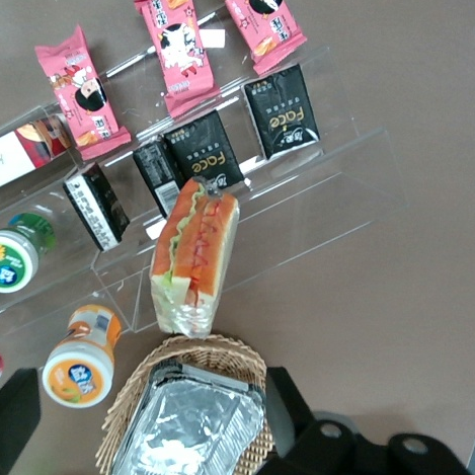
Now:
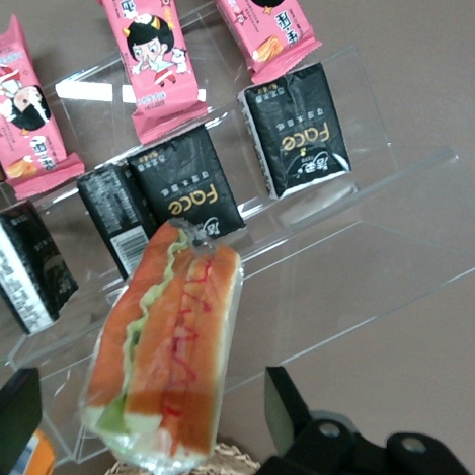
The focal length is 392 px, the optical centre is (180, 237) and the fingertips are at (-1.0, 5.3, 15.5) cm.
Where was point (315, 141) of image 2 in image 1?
[293, 120]
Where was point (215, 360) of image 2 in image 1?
[218, 255]
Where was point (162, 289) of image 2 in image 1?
[189, 219]
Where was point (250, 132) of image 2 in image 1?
[248, 113]
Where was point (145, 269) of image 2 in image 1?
[178, 209]
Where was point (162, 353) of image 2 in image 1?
[189, 252]
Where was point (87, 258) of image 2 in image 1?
[132, 202]
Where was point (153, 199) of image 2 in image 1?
[181, 162]
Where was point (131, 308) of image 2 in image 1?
[172, 229]
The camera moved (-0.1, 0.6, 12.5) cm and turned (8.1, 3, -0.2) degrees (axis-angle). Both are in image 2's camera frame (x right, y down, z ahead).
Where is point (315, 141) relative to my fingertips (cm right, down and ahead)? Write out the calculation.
Same point in image 1: (293, 120)
Lens distortion: small
With the camera's turn undone = (293, 120) rotated by (-8.1, -3, 0.2) degrees = (268, 180)
Shift in x = 268 - 315 = -47 px
Pixels from centre = 268 - 180 = 88 px
Depth = (focal length · move right - pixels from centre · move ahead) / shift = (392 · (-0.1) - 88 · 12.5) / (-47) = (-39.2 - 1100) / (-47) = -1139.2 / (-47) = 24.2 cm
Right of the camera = (x - centre x) · depth / focal length = (315 - 180) · 24.2 / 392 = 8.3 cm
Down from the camera = (y - centre y) · depth / focal length = (141 - 237) · 24.2 / 392 = -5.9 cm
From the fingertips = (right, down, depth) - fingertips = (8.3, -5.9, 24.2) - (-1.0, 5.3, 15.5) = (9.3, -11.2, 8.7) cm
Would closing now pinch that exact spot? no
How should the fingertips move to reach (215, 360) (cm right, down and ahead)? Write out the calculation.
Same point in image 1: (218, 255)
Lens distortion: small
With the camera's turn undone = (218, 255) rotated by (-8.1, -3, 0.2) degrees = (198, 311)
Shift in y = 311 - 360 = -49 px
Pixels from centre = 311 - 237 = 74 px
Depth = (focal length · move down - pixels from centre · move ahead) / shift = (392 · 0.6 - 74 · 12.5) / (-49) = (235.2 - 925) / (-49) = -689.8 / (-49) = 14.1 cm
Right of the camera = (x - centre x) · depth / focal length = (215 - 180) · 14.1 / 392 = 1.3 cm
Down from the camera = (y - centre y) · depth / focal length = (360 - 237) · 14.1 / 392 = 4.4 cm
From the fingertips = (right, down, depth) - fingertips = (1.3, 4.4, 14.1) - (-1.0, 5.3, 15.5) = (2.3, -0.9, -1.4) cm
Would closing now pinch that exact spot? maybe
